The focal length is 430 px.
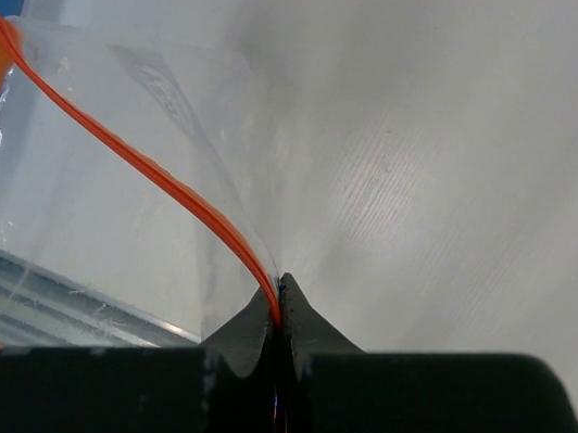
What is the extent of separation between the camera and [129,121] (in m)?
0.348

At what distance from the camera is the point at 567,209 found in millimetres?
367

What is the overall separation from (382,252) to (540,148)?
0.502ft

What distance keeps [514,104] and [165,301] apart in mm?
352

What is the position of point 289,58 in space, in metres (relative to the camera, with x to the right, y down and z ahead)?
(0.000, -0.124, 0.339)

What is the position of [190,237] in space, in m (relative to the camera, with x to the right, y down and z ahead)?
(-0.090, 0.019, 0.391)

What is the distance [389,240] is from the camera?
38.0 cm

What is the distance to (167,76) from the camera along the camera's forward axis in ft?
1.117

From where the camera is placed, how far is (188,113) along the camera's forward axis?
13.64 inches

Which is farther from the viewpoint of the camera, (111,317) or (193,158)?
(111,317)

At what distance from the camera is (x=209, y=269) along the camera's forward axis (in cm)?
40.1

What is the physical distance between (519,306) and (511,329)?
0.080ft

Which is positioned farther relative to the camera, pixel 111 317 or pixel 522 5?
pixel 111 317

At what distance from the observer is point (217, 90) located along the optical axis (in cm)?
34.5

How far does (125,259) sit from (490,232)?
0.334m

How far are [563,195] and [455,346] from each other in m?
0.166

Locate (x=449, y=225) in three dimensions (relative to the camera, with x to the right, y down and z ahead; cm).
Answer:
(14.0, 0.7, 37.4)

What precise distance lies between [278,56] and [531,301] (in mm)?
312

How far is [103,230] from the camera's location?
0.395 meters

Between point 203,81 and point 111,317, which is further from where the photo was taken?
point 111,317

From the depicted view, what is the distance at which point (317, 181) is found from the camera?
1.203 feet
